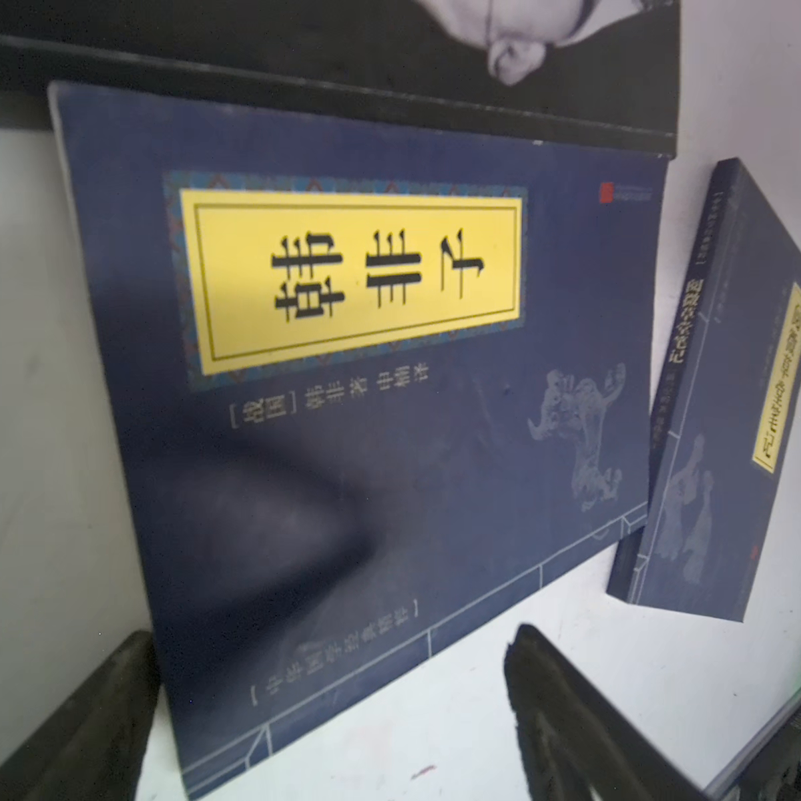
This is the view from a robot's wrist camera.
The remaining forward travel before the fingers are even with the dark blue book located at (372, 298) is 4 cm.
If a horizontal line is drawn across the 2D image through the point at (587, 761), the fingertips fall above it.
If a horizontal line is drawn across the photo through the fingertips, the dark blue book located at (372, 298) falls above it.
